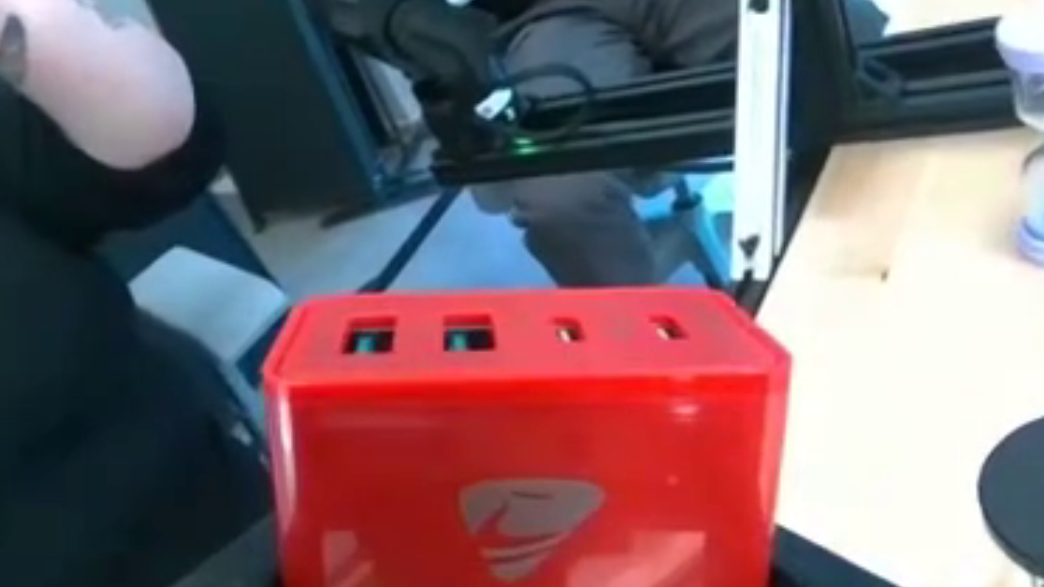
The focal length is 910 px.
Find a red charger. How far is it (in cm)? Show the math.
Position in the image: (529, 431)
Opposite edges: (285, 586), (768, 575)
Span in pixels = √((768 - 285)² + (586 - 575)²) = 483 px
Real span ≈ 4.4 cm
Depth = focal length × real span / span in pixels = 910 × 4.4 / 483 = 8.3 cm
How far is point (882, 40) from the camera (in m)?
0.496
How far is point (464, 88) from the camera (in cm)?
61.7
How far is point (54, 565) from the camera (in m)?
0.582
